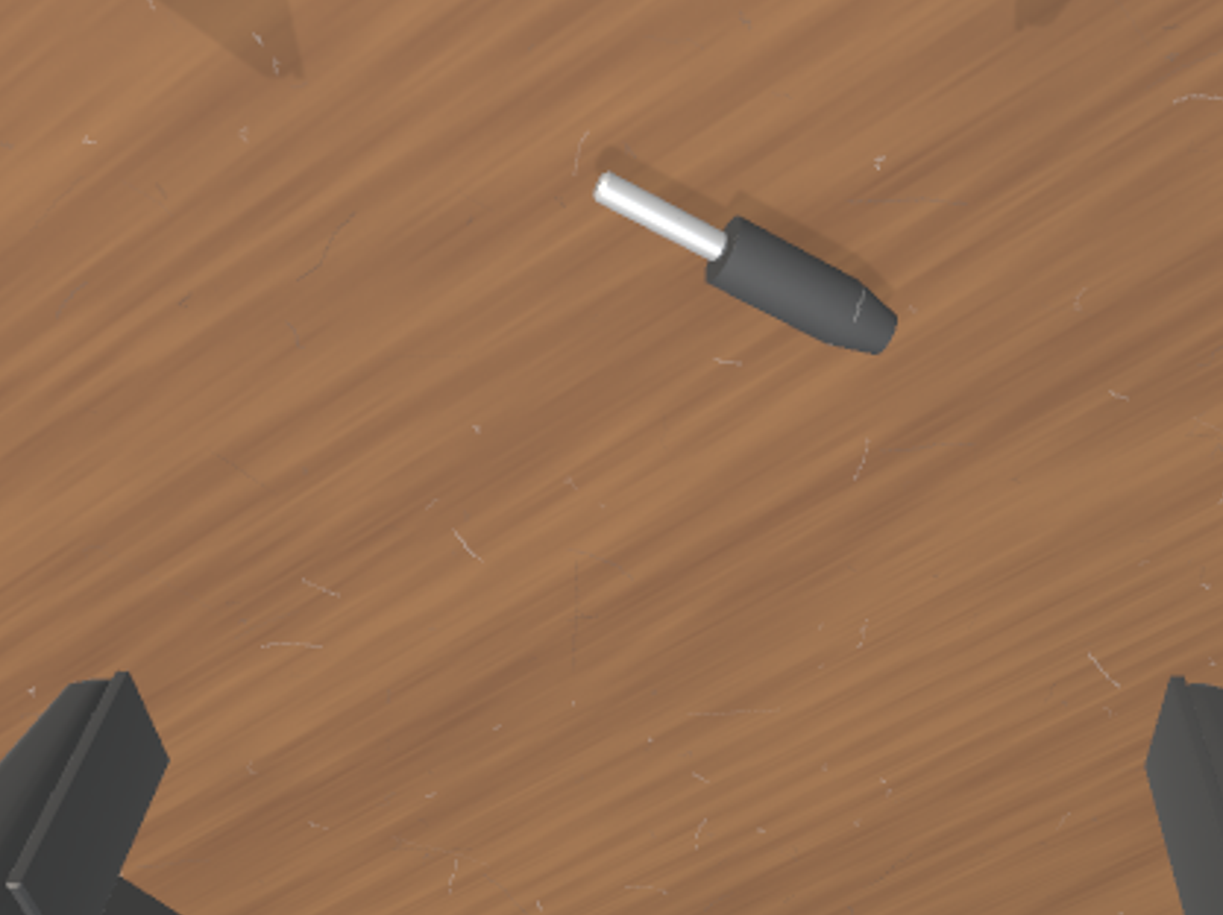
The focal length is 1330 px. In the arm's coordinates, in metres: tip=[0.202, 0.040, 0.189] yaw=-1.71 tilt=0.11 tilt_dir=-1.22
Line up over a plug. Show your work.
Plug: pixel (764, 271)
Where the gripper would land: (633, 253)
Error right in the image ≈ 0.017 m
Error up in the image ≈ 0.001 m
Image right, in the arm's axes = (cos(yaw), sin(yaw)) = (cos(-1.71), sin(-1.71)) = (-0.139, -0.990)
Image up, in the arm's axes = (-sin(yaw), cos(yaw)) = (0.990, -0.139)
Move = error right × image right + error up × image up = 0.017 × (-0.139, -0.990) + 0.001 × (0.990, -0.139) = (-0.001, -0.017) m
Goal = tip + move = (0.202, 0.040) + (-0.001, -0.017) = (0.201, 0.023) m
Length of the move = √((-0.001)² + (-0.017)²) = 0.017 m
Already lined up (within 0.02 m)? 0.017 < 0.02, so yes
